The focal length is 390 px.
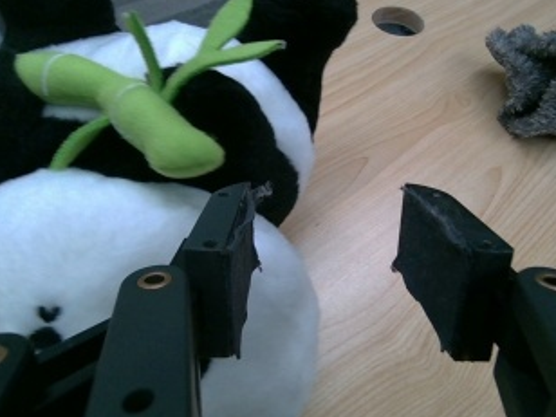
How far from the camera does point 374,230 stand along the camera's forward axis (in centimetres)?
23.4

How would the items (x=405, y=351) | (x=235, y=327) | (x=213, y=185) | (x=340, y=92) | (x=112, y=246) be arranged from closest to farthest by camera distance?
(x=235, y=327)
(x=112, y=246)
(x=213, y=185)
(x=405, y=351)
(x=340, y=92)

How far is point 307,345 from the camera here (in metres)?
0.132

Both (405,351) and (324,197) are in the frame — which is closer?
(405,351)

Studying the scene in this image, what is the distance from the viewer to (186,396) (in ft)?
0.160

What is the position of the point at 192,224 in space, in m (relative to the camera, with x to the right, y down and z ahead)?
(-0.027, 0.005, 0.124)

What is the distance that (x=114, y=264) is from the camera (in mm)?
116

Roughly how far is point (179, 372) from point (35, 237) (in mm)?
86

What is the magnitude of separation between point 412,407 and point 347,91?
222mm

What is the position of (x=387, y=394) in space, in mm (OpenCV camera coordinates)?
(52, 88, 183)

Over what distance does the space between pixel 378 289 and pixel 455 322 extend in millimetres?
137

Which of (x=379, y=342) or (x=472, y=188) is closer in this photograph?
(x=379, y=342)

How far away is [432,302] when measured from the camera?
90 mm

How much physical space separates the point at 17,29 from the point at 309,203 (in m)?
0.166

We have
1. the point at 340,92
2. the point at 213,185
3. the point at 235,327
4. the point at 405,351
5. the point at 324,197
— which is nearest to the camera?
the point at 235,327

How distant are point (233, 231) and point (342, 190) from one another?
0.573 feet

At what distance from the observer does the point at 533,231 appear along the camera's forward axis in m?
0.235

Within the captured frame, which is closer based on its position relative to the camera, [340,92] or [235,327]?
[235,327]

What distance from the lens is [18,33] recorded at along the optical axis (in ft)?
0.540

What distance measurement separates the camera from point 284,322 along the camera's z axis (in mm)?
125

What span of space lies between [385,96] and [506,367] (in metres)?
0.260

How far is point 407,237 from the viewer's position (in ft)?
0.353

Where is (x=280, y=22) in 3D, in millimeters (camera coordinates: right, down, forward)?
(1, -78, 165)
